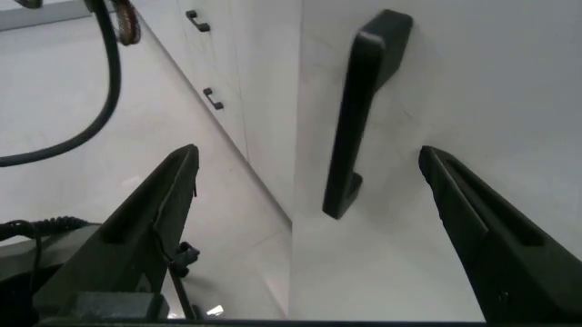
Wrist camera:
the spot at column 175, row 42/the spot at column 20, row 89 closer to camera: The spot at column 175, row 42.
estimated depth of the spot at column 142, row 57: 142.3 cm.
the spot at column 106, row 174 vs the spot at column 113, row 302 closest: The spot at column 113, row 302.
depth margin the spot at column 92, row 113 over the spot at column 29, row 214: 29.5 cm.
